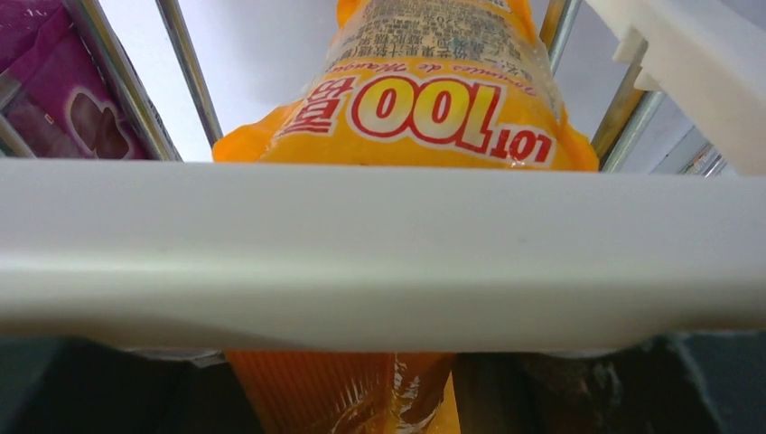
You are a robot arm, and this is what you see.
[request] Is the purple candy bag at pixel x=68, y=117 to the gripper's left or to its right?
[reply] Left
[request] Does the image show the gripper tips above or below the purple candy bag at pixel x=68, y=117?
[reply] Below
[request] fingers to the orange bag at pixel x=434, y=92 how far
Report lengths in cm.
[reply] 8 centimetres
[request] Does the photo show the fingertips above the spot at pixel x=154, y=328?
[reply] Yes
